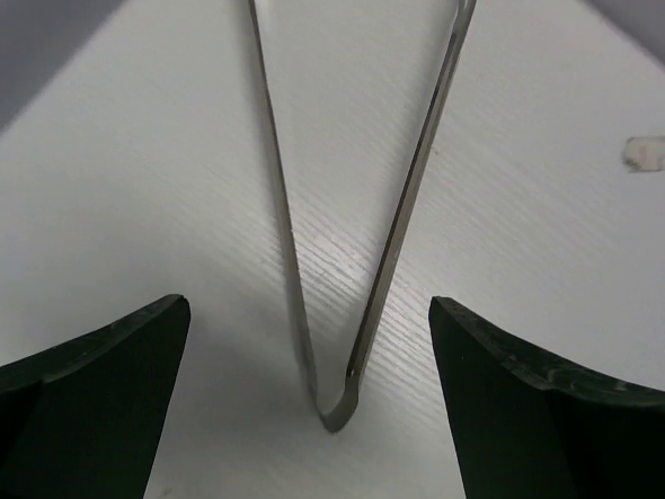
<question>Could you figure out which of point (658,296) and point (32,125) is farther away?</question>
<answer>The farther one is point (658,296).</answer>
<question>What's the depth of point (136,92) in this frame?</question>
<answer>It's roughly 22.3 centimetres from the lens.</answer>
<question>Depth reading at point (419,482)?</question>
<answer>21.8 centimetres from the camera.</answer>
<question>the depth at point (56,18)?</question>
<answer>Around 22.0 centimetres.</answer>
